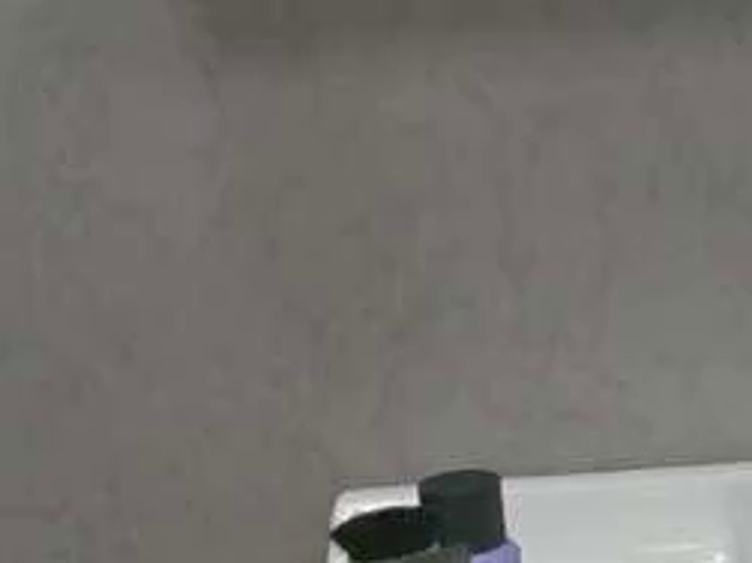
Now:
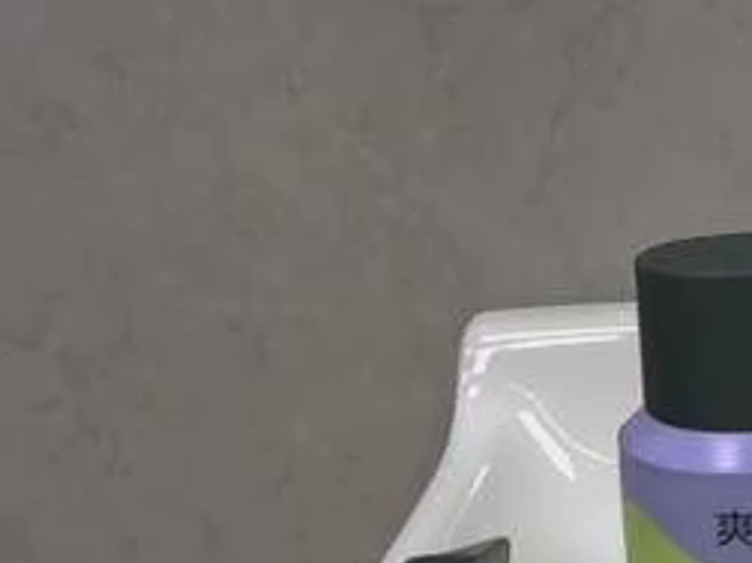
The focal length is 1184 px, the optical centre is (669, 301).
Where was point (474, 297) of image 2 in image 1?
[341, 481]
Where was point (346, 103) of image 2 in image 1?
[263, 370]
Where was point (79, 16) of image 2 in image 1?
[100, 320]
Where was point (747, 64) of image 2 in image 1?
[498, 347]
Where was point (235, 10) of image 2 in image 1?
[197, 317]
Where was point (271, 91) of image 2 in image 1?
[217, 363]
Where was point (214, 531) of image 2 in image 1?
out of view
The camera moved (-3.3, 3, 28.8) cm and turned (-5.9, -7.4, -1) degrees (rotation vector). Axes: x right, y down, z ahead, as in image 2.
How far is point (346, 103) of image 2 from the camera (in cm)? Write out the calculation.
Match in image 1: (263, 370)
Lens distortion: small
Without the rotation = (263, 370) rotated by (5.9, 7.4, 1) degrees = (428, 242)
Disparity in y = 242 - 103 = 139 px
Pixels from centre = 242 - 301 = -59 px
Depth = (focal length · move down - pixels from centre · move ahead) / disparity = (1184 · 3 - (-59) · 28.8) / 139 = (3552 - (-1699.2)) / 139 = 5251.2 / 139 = 37.8 cm
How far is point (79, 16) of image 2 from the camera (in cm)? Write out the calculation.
Match in image 1: (100, 320)
Lens distortion: small
Without the rotation = (100, 320) rotated by (5.9, 7.4, 1) degrees = (277, 192)
Disparity in x = 277 - 79 = 198 px
Pixels from centre = 277 - 669 = -392 px
Depth = (focal length · move right - pixels from centre · move ahead) / disparity = (1184 · (-3.3) - (-392) · 28.8) / 198 = (-3907.2 - (-11289.6)) / 198 = 7382.4 / 198 = 37.3 cm
